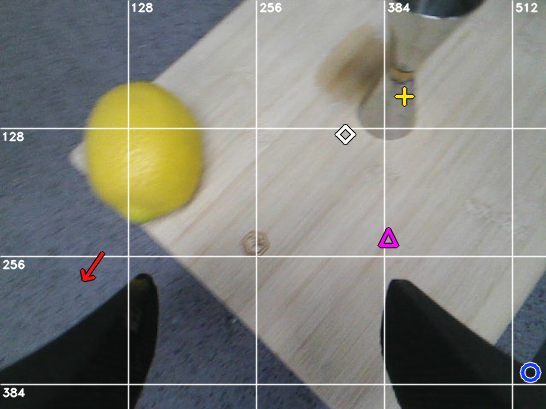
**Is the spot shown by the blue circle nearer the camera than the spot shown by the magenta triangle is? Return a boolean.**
True

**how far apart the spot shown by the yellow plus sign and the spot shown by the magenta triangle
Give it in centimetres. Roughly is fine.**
9 cm

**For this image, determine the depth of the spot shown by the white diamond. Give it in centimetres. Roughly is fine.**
29 cm

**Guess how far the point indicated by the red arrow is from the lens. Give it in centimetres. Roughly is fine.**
28 cm

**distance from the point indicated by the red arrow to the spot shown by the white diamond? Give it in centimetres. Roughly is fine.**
20 cm

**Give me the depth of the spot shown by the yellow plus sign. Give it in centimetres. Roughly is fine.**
26 cm

